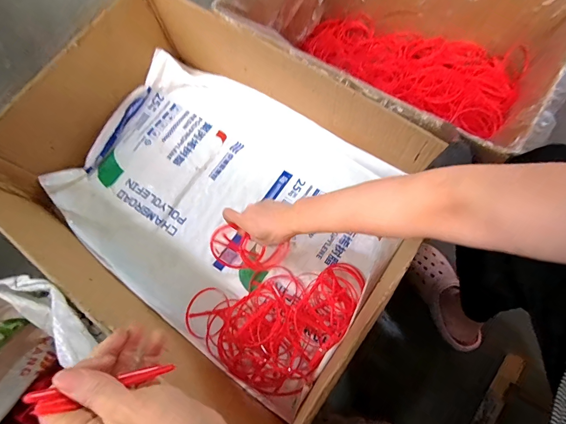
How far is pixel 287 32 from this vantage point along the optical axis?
868 mm

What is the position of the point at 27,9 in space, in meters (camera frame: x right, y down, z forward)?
(-0.810, -0.644, 1.093)

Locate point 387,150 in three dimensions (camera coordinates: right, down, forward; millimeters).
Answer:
(178, -104, 559)

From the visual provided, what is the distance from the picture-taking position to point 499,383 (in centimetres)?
65.3

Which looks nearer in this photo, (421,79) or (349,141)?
(349,141)

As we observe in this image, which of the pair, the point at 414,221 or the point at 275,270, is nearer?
the point at 414,221

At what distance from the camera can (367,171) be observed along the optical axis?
0.641 meters

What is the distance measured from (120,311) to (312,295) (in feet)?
0.983

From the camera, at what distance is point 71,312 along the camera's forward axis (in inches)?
17.34

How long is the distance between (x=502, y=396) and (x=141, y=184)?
843 millimetres

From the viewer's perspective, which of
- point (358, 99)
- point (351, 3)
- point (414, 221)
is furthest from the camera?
point (351, 3)

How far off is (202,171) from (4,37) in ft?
2.873

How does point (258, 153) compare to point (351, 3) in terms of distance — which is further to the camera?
point (351, 3)

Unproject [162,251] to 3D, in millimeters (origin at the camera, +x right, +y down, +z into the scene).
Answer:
(-233, 78, 650)

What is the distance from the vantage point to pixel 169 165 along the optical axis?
27.51 inches

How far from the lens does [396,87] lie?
2.513 ft

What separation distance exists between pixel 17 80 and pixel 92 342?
96.0cm

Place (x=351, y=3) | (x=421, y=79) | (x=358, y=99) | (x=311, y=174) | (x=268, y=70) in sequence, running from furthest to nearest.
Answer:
(x=351, y=3)
(x=421, y=79)
(x=311, y=174)
(x=268, y=70)
(x=358, y=99)

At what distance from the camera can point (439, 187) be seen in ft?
1.091

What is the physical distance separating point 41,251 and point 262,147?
1.373ft

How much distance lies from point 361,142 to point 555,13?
1.560ft

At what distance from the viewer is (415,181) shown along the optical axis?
1.147 feet

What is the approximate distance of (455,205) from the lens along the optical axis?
0.326m
